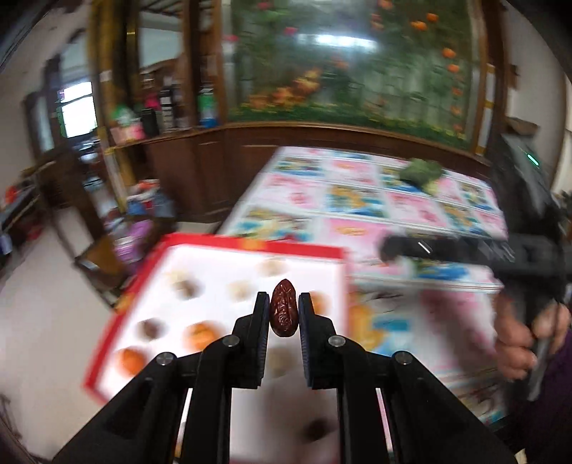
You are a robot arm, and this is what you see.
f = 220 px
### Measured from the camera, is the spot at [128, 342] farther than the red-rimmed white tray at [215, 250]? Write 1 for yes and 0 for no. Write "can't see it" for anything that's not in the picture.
0

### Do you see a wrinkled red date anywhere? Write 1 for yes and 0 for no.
1

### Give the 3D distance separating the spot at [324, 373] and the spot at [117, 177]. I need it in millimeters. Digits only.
2222

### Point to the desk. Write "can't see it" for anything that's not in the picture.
[411, 214]

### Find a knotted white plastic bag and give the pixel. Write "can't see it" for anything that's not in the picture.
can't see it

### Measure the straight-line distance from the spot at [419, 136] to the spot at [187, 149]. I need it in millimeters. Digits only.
1573

